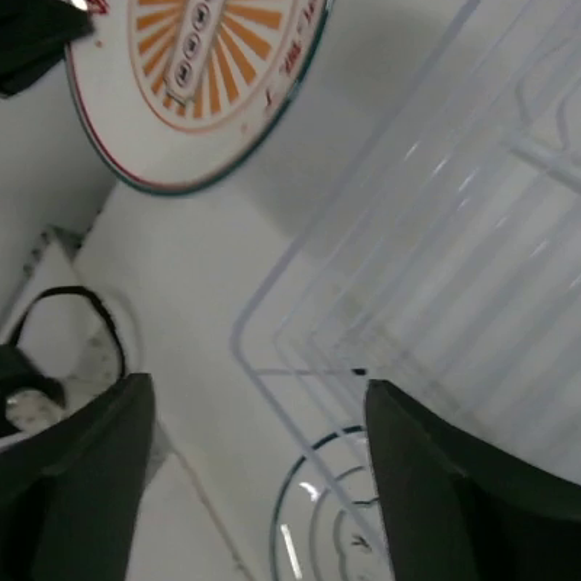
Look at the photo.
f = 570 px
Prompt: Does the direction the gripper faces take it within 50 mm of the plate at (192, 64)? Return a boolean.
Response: true

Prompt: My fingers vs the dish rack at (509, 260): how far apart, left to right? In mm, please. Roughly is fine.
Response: 167 mm right

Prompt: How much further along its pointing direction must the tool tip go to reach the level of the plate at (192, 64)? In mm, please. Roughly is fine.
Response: 196 mm

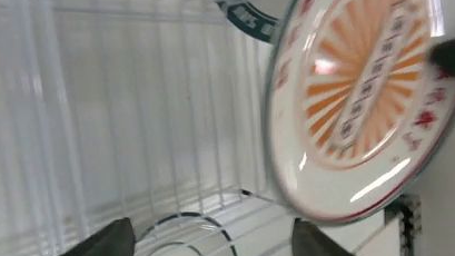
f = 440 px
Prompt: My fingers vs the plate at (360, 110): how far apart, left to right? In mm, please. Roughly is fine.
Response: 88 mm right

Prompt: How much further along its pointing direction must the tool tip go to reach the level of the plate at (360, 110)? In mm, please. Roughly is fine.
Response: 119 mm

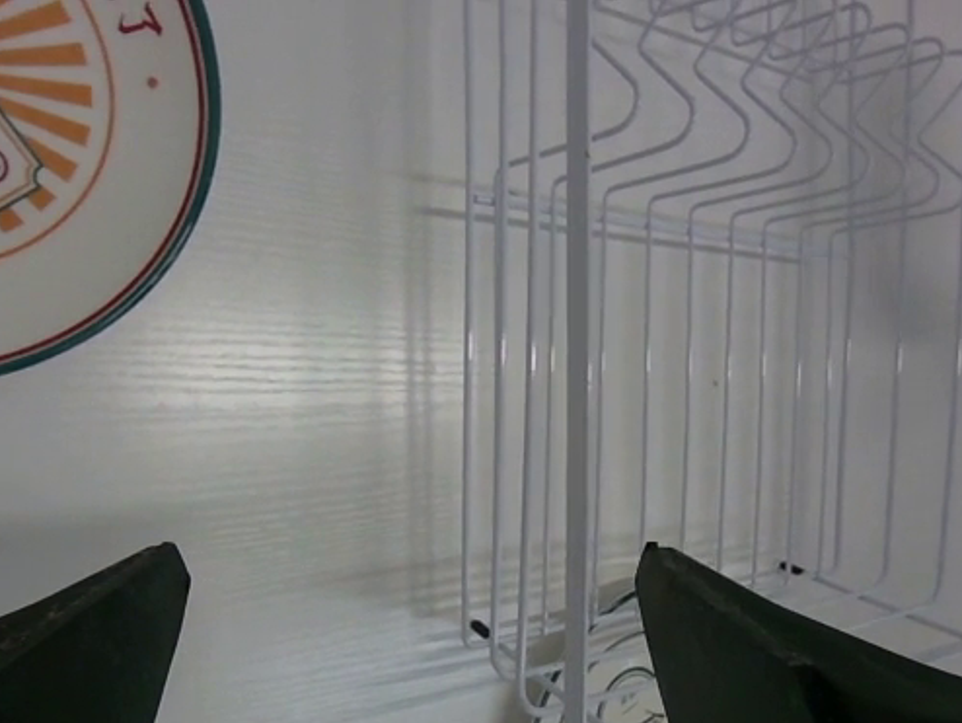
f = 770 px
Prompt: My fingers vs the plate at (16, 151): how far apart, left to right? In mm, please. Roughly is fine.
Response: 132 mm left

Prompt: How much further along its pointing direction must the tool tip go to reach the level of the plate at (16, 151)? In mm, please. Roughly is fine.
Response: 158 mm

